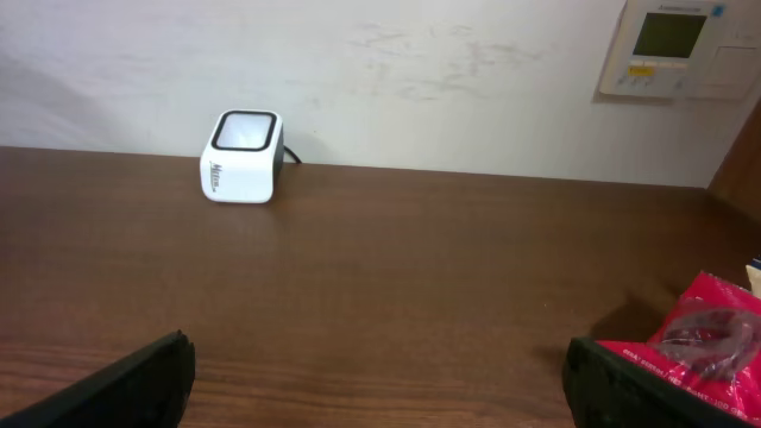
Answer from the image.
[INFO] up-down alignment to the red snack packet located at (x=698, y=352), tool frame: down 105 mm
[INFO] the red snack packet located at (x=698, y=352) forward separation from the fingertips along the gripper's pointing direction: 108 mm
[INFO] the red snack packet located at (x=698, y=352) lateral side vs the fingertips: right
